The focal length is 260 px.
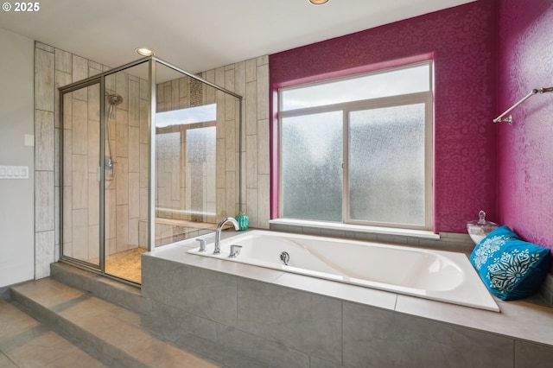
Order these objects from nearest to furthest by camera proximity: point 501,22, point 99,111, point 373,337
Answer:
point 373,337 < point 501,22 < point 99,111

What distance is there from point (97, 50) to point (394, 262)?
355cm

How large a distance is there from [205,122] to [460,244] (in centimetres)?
254

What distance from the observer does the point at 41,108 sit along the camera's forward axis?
256 cm

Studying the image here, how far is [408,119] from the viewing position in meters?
2.32

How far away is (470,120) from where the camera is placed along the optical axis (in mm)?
1997

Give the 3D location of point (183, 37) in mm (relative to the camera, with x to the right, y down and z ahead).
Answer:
(-890, -1403, 2463)

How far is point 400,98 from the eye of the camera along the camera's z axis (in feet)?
7.65

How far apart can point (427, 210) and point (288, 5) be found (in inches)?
80.6

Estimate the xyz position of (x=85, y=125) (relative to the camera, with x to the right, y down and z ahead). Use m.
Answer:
(-1.90, -0.58, 2.56)

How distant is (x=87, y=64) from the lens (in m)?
2.93

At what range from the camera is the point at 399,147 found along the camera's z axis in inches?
92.0

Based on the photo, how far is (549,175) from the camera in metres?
1.25

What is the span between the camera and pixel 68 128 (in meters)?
2.67

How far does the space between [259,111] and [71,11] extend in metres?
1.78

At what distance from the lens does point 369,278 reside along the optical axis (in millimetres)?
2064

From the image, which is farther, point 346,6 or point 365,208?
point 365,208

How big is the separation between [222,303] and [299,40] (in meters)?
2.42

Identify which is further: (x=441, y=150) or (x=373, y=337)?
(x=441, y=150)

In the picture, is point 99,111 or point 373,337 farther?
point 99,111

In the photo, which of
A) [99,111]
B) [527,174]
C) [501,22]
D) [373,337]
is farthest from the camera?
[99,111]

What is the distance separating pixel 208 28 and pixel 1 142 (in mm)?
2117

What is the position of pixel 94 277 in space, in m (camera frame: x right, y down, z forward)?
(-1.61, 0.83, 2.28)
